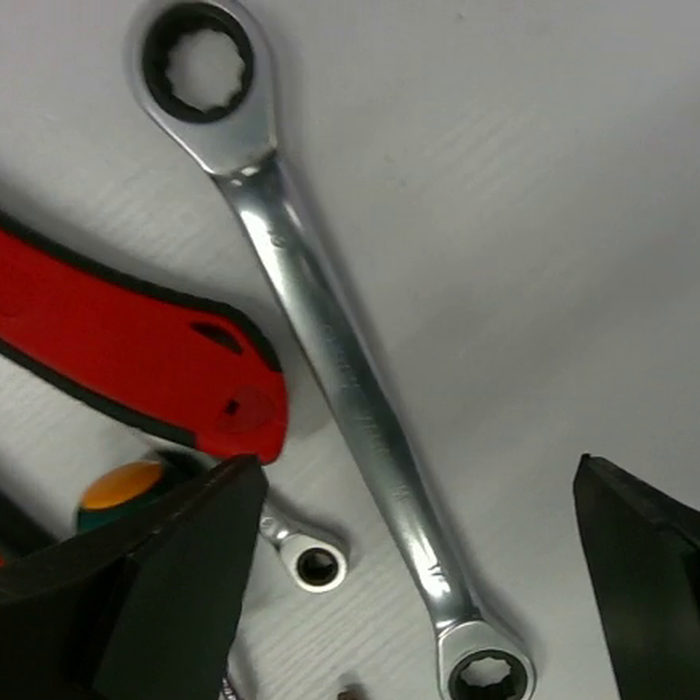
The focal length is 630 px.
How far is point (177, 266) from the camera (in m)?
0.174
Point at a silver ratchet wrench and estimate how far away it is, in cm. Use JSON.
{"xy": [231, 136], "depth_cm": 16.2}
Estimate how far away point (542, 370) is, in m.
0.186
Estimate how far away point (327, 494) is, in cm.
19.3
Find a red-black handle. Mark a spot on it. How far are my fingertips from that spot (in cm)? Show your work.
Where the fingertips would meet: at (415, 470), depth ≈ 14.9 cm
Red-black handle: at (170, 361), depth ≈ 16.4 cm
Ahead = object depth − fingertip depth = 16.4 − 14.9 = 1.5 cm
Right of the fingertips ≈ -6.4 cm
Down from the fingertips ≈ -2.6 cm
Total distance = √(ahead² + right² + down²) = √(1.5² + (-6.4)² + (-2.6)²) = 7.1 cm
